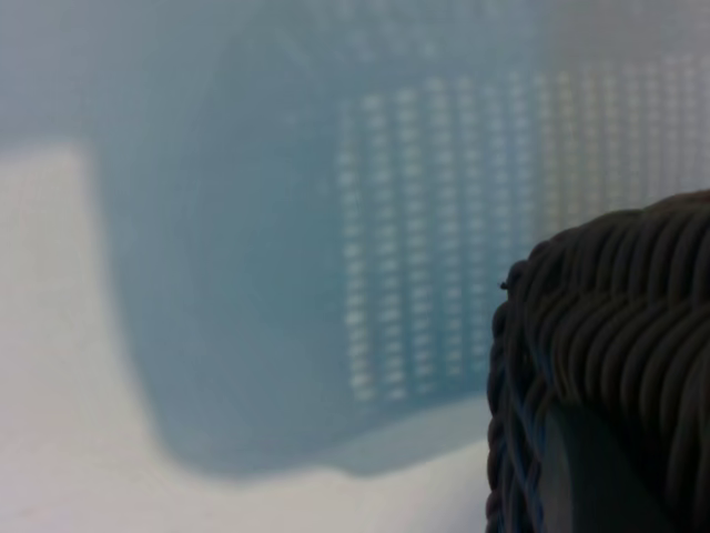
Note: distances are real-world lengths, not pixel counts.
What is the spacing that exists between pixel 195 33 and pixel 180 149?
0.102ft

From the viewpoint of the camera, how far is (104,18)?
14.9cm

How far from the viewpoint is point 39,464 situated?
17.3cm

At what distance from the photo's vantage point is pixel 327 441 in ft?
0.644

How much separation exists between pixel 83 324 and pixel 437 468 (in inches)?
5.30

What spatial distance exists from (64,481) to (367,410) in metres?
0.096

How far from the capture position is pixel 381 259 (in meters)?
0.186

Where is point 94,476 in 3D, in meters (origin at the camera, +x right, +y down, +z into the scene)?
(-0.083, 0.069, 0.180)

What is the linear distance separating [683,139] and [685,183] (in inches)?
0.69

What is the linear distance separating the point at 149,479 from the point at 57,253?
0.260 ft

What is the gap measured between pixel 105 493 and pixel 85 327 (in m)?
0.056

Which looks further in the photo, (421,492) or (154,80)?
(421,492)

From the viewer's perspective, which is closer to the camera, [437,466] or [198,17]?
[198,17]

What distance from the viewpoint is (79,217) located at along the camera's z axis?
15.9 cm

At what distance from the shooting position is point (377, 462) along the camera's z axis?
8.11 inches

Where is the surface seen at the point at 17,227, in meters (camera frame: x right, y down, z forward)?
(-0.093, -0.007, 0.157)

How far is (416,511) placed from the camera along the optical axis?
0.218 meters

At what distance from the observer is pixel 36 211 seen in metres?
0.157

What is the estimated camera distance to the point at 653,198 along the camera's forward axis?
0.224 metres

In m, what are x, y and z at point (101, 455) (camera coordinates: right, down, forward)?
(-0.081, 0.063, 0.179)

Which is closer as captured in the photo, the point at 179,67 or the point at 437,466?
the point at 179,67
